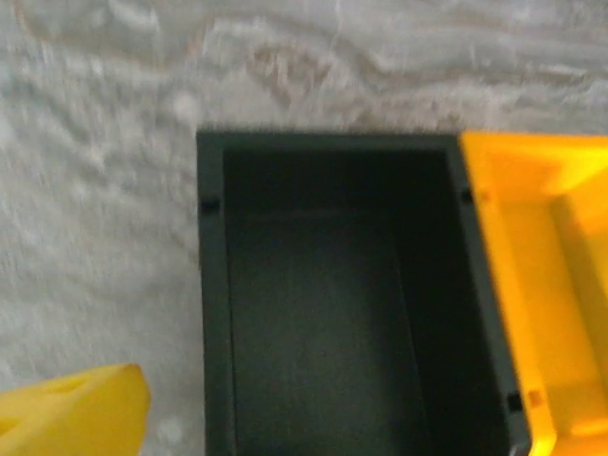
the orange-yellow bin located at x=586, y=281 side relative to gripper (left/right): right
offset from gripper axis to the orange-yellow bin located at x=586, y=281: right 13 centimeters and down 10 centimeters
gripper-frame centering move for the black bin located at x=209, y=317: left 6 centimeters and down 3 centimeters
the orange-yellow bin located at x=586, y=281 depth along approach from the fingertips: 18 centimeters
